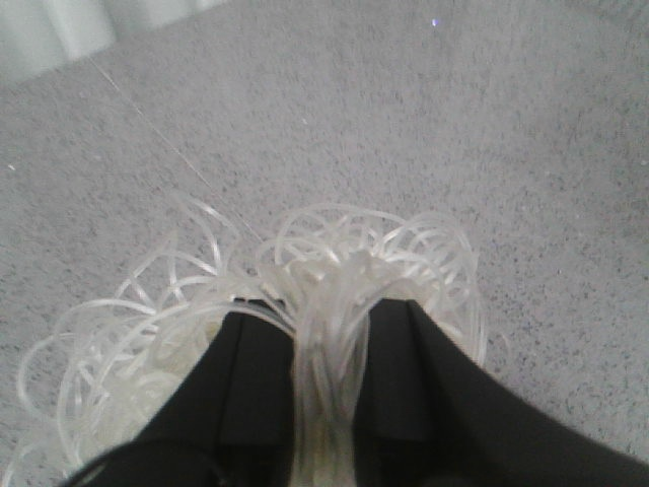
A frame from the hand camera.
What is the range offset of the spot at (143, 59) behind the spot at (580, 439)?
0.363 metres
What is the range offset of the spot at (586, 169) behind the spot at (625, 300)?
0.063 metres
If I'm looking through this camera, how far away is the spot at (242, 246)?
0.307 metres
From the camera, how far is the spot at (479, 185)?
0.337 metres
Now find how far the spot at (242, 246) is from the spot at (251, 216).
0.023 metres
